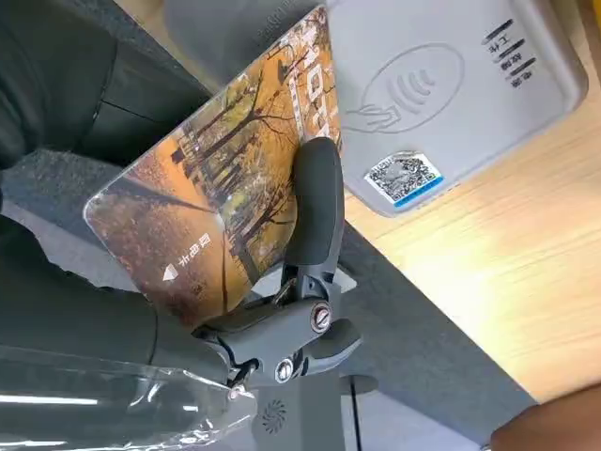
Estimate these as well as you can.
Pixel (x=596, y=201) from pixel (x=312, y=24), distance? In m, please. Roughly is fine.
0.18 m
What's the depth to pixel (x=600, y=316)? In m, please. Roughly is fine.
0.28 m
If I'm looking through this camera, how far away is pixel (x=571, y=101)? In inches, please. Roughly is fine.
5 in
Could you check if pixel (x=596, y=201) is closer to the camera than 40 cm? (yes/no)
Yes
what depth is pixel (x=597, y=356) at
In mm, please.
329 mm
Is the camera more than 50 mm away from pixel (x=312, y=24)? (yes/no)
Yes
